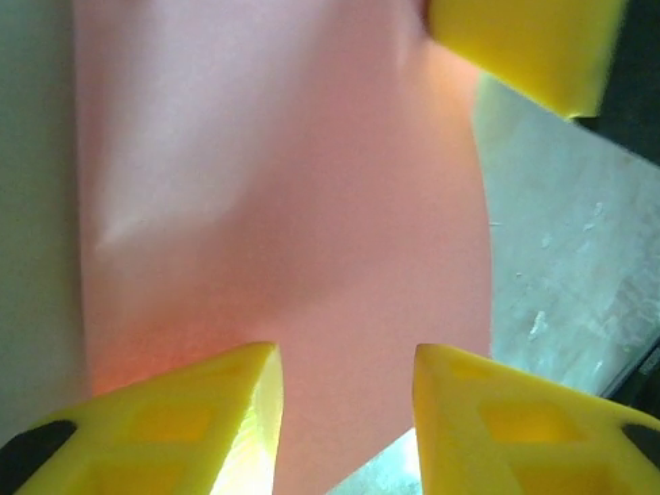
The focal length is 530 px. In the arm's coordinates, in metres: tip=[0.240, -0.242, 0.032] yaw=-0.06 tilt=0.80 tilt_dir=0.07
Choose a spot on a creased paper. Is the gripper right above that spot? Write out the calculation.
Creased paper: at (271, 158)
Spot straight below the gripper: (272, 317)
Error right in the image ~ 0.001 m
Error up in the image ~ 0.034 m
Image right, in the arm's axes = (cos(yaw), sin(yaw)) = (cos(-0.06), sin(-0.06)) = (0.998, -0.060)
Image up, in the arm's axes = (-sin(yaw), cos(yaw)) = (0.060, 0.998)
Move = error right * image right + error up * image up = 0.001 * (0.998, -0.060) + 0.034 * (0.060, 0.998) = (0.003, 0.034) m
Goal = tip + move = (0.240, -0.242) + (0.003, 0.034) = (0.243, -0.208) m
Distance to move = sqrt(0.003**2 + 0.034**2) = 0.034 m
Lined up (within 0.02 m)? 0.034 >= 0.02, so no
